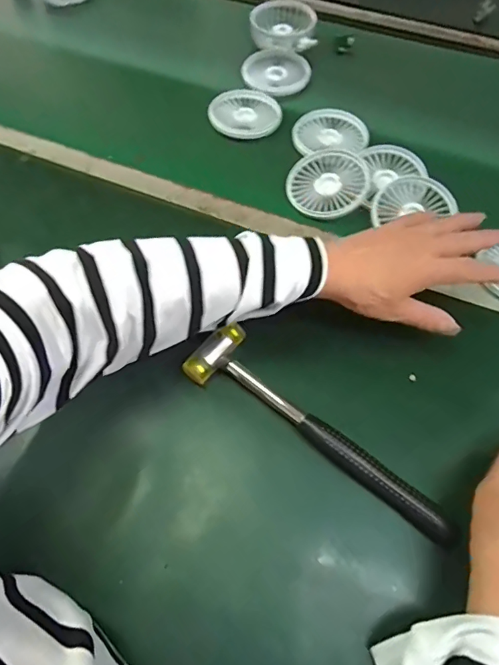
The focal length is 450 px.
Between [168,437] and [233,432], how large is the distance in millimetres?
54

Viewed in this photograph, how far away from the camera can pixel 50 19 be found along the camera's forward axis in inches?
29.20

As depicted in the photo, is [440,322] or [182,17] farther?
[182,17]

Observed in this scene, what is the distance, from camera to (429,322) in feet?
1.21

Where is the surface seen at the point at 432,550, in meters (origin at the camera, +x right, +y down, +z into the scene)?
(0.137, 0.163, 0.337)

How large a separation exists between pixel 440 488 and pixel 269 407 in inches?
6.02

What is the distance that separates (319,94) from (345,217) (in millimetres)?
223

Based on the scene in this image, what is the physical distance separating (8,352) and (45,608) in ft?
0.50

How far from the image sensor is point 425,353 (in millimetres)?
405

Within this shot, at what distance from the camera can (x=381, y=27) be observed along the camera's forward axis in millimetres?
661

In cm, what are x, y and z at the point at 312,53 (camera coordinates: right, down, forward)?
(8.7, -38.8, 62.4)

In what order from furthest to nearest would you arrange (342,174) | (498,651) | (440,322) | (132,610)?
(342,174) → (440,322) → (132,610) → (498,651)

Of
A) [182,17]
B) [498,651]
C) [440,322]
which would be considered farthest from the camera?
[182,17]

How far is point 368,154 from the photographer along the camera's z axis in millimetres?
528

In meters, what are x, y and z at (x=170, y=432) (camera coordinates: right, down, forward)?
(-0.066, 0.084, 0.376)

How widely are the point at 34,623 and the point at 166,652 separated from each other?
101 mm

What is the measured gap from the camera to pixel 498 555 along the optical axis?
27.3 cm

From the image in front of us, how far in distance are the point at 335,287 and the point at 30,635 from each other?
291 millimetres

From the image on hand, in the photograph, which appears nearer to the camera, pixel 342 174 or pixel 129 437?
pixel 129 437

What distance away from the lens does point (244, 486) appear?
0.36 meters

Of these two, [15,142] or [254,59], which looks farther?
[254,59]

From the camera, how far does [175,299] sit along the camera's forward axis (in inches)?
12.56

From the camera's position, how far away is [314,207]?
49.8cm
